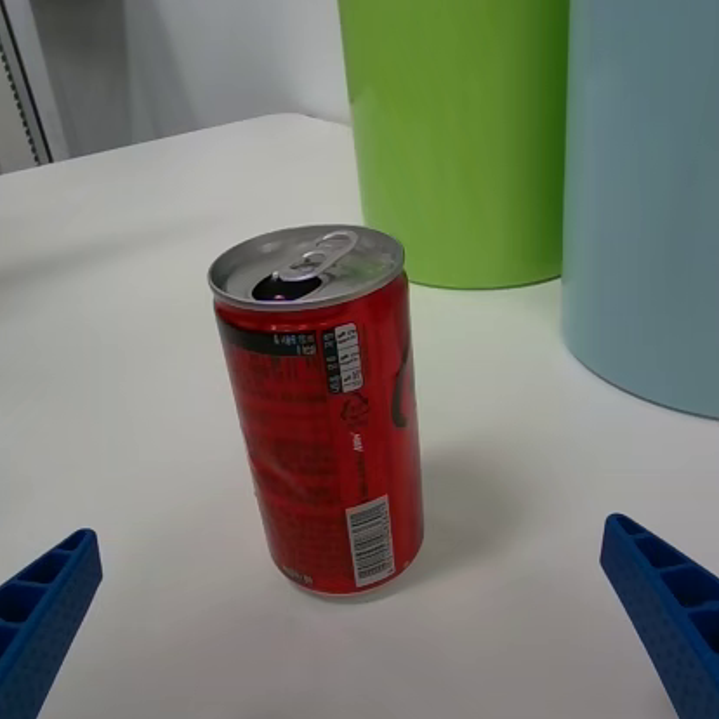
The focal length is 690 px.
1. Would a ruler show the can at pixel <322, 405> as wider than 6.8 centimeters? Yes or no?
no
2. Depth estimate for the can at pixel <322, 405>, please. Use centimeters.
17.1 centimeters
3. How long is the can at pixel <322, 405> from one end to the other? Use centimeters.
11.0 centimeters
